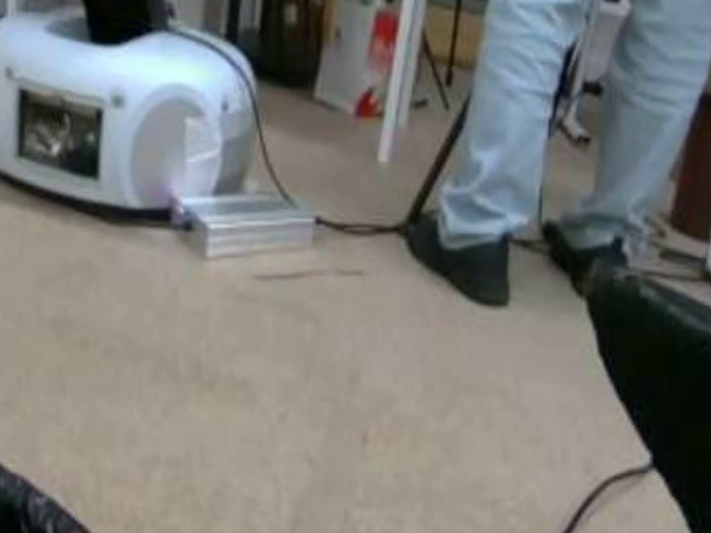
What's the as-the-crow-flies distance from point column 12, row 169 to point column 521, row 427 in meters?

I'd say 0.88 meters.

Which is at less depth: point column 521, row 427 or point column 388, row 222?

That would be point column 521, row 427.

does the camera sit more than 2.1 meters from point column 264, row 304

nope

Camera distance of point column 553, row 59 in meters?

Estimated at 1.24 meters.

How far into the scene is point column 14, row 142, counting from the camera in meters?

About 1.19 meters.

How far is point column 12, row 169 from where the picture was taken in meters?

That's 1.20 meters.

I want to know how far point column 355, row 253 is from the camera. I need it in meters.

Roughly 1.34 meters from the viewpoint.

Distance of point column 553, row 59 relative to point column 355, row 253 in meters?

0.40 meters or so.

